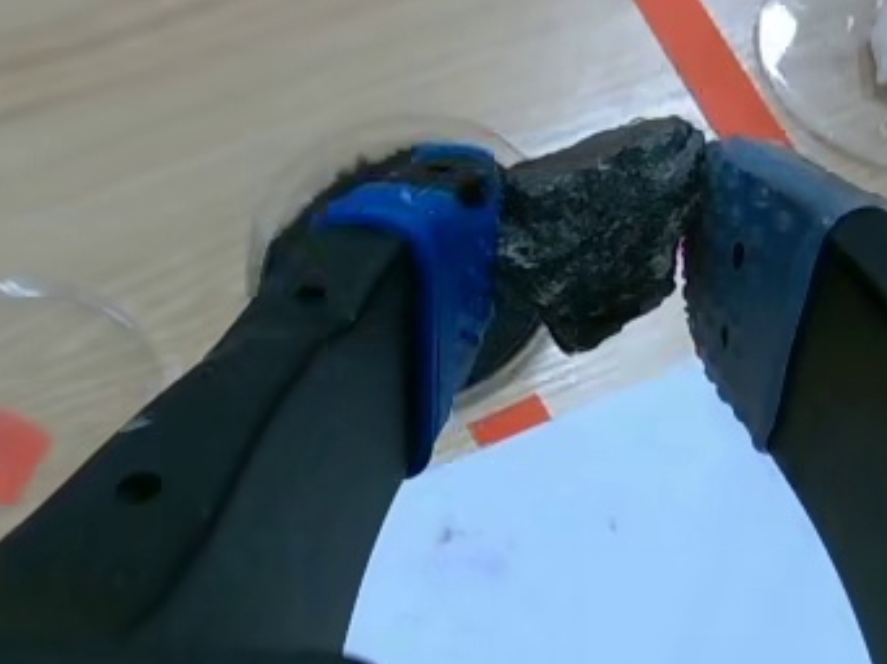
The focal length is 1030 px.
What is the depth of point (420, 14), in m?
0.336
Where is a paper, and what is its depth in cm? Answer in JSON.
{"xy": [602, 608], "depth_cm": 24.6}
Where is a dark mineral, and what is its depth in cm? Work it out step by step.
Pixel: (594, 212)
Edge pixels: (587, 347), (607, 134)
Size in pixels = √((607 − 587)² + (347 − 134)²) = 214 px
True size ≈ 2.9 cm
Depth = focal length × true size ÷ size in pixels = 1030 × 2.9 ÷ 214 = 14.0 cm
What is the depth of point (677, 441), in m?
0.265
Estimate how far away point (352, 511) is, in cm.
10.3
